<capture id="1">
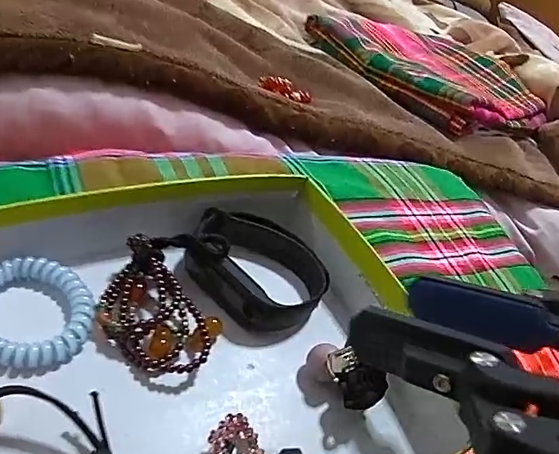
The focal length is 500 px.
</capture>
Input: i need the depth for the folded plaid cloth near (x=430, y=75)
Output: About 62.9cm
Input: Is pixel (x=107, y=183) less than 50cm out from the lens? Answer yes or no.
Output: Yes
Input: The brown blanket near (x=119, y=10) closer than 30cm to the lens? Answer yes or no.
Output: No
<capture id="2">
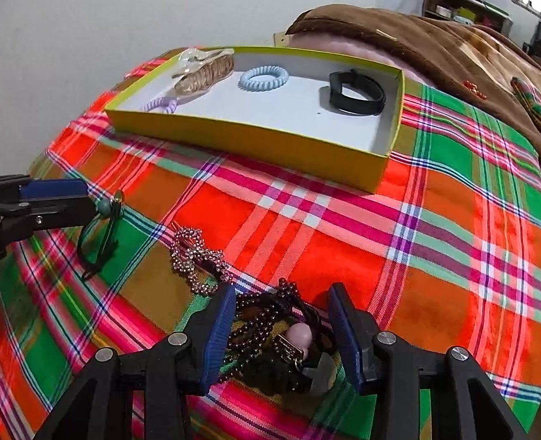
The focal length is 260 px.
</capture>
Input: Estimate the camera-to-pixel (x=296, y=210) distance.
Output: About 15.3cm
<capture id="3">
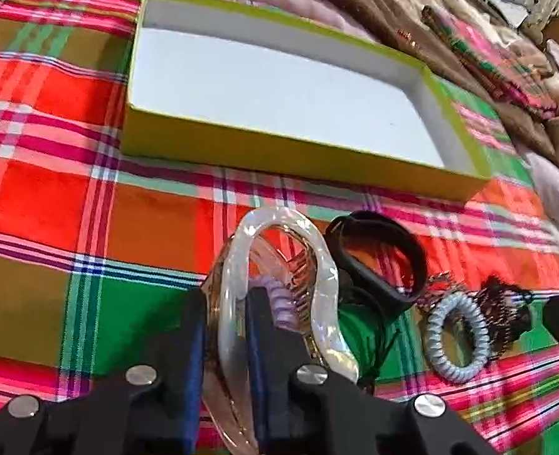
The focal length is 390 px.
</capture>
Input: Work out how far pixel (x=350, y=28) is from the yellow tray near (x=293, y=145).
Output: About 35.6cm
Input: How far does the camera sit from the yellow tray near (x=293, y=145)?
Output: About 20.5cm
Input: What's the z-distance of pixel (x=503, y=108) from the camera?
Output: About 60.5cm
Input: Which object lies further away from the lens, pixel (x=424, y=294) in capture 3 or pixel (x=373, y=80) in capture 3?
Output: Pixel (x=373, y=80) in capture 3
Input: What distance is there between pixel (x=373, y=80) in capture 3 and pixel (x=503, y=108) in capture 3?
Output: About 42.5cm
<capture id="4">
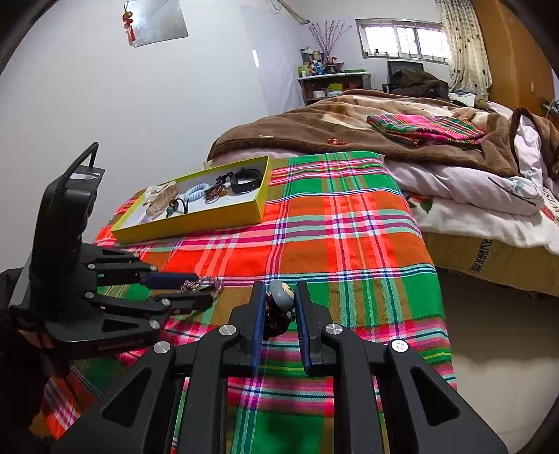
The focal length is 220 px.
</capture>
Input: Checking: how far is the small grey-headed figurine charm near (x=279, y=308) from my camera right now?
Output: About 10.9cm
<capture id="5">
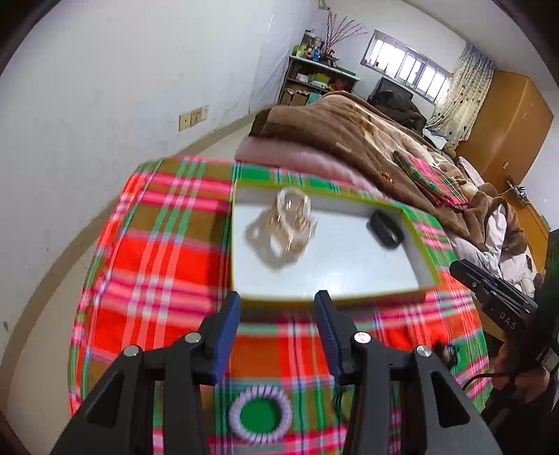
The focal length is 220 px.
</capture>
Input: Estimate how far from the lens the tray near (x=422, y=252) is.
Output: About 27.2cm
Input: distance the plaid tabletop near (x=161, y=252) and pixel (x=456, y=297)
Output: About 44.5cm
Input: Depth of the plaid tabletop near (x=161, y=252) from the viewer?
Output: About 19.5cm
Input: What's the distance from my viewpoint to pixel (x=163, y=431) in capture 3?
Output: About 6.6cm
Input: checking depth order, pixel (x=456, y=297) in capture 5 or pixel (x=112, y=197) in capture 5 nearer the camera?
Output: Pixel (x=456, y=297) in capture 5
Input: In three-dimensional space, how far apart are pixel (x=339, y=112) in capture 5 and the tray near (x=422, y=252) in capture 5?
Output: About 60.2cm
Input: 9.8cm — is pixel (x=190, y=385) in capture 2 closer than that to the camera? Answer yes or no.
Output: Yes
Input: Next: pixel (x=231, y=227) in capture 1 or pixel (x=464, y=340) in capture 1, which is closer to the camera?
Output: Pixel (x=464, y=340) in capture 1
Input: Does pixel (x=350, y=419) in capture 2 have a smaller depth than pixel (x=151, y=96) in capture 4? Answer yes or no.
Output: Yes
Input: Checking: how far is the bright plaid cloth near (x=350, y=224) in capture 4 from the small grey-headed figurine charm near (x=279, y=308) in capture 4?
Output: About 14.6cm
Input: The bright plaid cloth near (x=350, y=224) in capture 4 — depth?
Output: About 22.3cm
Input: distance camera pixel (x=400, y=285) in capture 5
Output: About 25.1cm
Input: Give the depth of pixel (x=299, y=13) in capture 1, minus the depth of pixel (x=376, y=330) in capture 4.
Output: 65.8cm
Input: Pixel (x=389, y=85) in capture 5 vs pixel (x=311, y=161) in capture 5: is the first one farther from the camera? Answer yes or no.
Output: Yes
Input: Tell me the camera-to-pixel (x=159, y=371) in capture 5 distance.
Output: About 6.1cm
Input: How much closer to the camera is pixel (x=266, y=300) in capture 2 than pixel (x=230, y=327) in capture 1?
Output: 8.6cm
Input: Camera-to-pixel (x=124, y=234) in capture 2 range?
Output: About 15.7cm
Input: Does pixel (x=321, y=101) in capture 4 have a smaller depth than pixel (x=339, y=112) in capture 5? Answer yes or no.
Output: No
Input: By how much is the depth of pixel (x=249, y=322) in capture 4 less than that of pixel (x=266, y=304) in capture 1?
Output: 11.5cm
